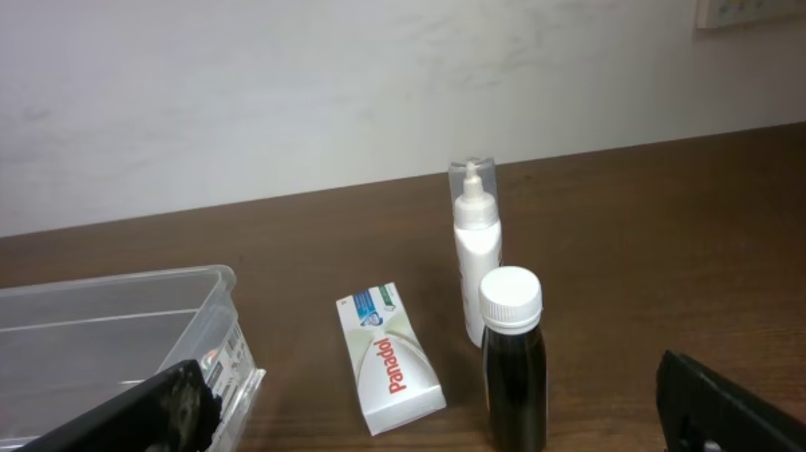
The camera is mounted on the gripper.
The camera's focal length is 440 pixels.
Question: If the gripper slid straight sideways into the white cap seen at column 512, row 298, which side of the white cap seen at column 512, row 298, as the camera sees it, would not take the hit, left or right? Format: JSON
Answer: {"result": "right"}

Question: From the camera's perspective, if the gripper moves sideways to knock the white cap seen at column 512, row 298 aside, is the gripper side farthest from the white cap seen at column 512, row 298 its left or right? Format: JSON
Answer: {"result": "left"}

